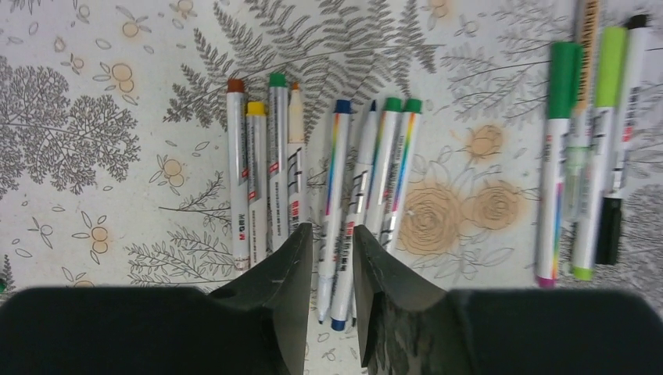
Q: Tell me how much farther the gripper must advance to line up with the pen seen at x=613, y=42.
A: 0.095 meters
Q: Does the green cap seen at x=567, y=51 lie left or right of the jaws?
A: right
Q: Quick one: lateral offset from the jaws to the pen seen at x=613, y=42?
A: right 0.150 meters
Q: How much does the wrist need to advance for the fingertips to be even with the green cap seen at x=567, y=51?
A: 0.091 meters
